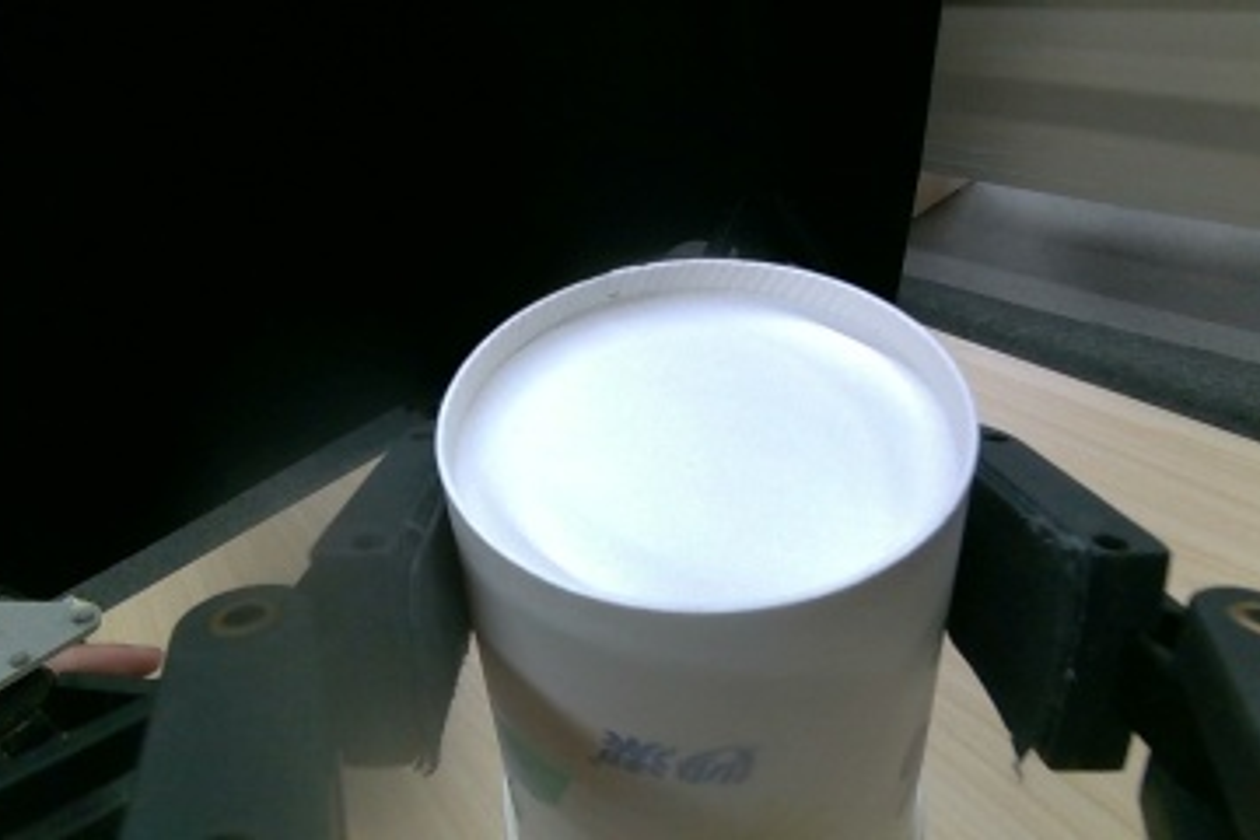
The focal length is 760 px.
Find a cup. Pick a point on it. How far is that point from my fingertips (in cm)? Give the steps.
Where the fingertips would meet: at (692, 463), depth ≈ 11.2 cm
Cup: at (708, 442), depth ≈ 8.0 cm
Ahead = object depth − fingertip depth = 8.0 − 11.2 = -3.2 cm
Right of the fingertips ≈ -0.1 cm
Down from the fingertips ≈ -0.4 cm
Total distance = √(ahead² + right² + down²) = √((-3.2)² + (-0.1)² + (-0.4)²) = 3.2 cm
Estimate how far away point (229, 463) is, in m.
0.742
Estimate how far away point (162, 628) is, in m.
0.415
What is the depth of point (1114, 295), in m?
1.620
